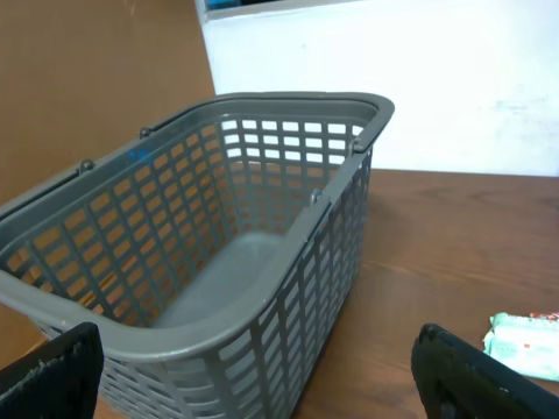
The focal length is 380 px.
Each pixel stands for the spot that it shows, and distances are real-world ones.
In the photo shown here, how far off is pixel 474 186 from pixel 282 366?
63.1 centimetres

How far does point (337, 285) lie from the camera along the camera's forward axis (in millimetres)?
451

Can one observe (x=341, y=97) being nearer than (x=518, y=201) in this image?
Yes

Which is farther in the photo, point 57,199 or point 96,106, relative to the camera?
point 96,106

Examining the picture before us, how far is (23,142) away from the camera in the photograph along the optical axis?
0.494 m

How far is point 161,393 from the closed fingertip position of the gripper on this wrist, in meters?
0.214

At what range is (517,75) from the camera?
0.718 meters

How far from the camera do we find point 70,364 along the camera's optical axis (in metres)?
0.080

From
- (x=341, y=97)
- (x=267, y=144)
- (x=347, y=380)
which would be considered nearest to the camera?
(x=347, y=380)

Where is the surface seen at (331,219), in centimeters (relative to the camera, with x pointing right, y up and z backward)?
(4.6, -0.9, -34.4)

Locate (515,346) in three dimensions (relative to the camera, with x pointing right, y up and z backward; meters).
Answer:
(0.270, -0.157, -0.449)

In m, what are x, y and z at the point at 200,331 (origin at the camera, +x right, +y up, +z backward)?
(-0.041, -0.064, -0.196)

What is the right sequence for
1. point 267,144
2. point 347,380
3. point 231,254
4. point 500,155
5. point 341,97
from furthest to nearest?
point 500,155 > point 231,254 > point 267,144 > point 341,97 > point 347,380

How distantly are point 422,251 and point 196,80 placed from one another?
60.1 cm

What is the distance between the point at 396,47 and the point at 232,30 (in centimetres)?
36.1

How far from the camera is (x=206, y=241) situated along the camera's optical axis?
614mm

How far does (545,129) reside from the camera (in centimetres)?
74.9

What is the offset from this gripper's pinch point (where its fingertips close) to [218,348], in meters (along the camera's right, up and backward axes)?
(-0.028, -0.046, -0.118)

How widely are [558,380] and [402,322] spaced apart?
0.170 m

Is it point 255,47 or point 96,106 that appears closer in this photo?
point 96,106

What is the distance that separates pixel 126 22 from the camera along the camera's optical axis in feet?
2.112

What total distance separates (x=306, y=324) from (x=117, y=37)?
1.869 ft

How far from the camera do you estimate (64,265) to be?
0.386 metres

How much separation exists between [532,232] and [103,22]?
2.585ft

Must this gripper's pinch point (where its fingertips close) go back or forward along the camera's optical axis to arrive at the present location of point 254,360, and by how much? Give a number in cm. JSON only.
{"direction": "forward", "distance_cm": 17.3}

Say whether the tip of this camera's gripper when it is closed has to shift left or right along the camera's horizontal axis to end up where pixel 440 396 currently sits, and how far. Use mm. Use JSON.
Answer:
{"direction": "right", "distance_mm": 43}

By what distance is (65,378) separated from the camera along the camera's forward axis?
7.8 centimetres
